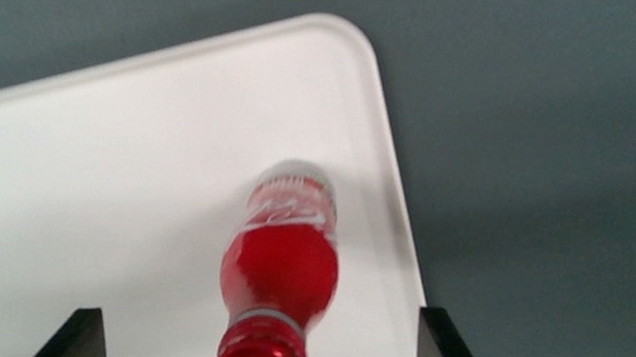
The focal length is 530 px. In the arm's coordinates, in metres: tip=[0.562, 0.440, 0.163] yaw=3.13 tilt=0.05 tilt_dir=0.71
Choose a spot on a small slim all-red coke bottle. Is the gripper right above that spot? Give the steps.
Small slim all-red coke bottle: pixel (272, 321)
Going straight down, the gripper lands at: (273, 234)
Error right in the picture ~ 0.004 m
Error up in the picture ~ -0.011 m
Picture right, in the arm's axes = (cos(yaw), sin(yaw)) = (cos(3.13), sin(3.13)) = (-1.000, 0.012)
Picture up, in the arm's axes = (-sin(yaw), cos(yaw)) = (-0.012, -1.000)
Move = error right * picture right + error up * picture up = 0.004 * (-1.000, 0.012) + (-0.011) * (-0.012, -1.000) = (-0.004, 0.011) m
Target = tip + move = (0.562, 0.440) + (-0.004, 0.011) = (0.558, 0.451) m
Distance to move = sqrt((-0.004)**2 + 0.011**2) = 0.012 m
Lined up (within 0.02 m)? 0.012 < 0.02, so yes
